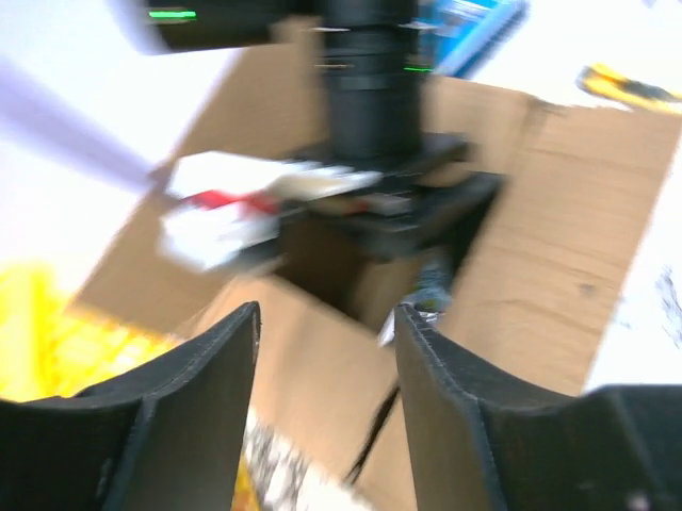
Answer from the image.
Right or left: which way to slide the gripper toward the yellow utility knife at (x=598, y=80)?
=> right
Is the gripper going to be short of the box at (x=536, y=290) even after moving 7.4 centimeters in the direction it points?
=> No
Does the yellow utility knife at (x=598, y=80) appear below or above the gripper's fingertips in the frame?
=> Above
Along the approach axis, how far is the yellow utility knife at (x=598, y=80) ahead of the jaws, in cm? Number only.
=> 33.3
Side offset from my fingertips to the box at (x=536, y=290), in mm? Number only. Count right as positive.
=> +100
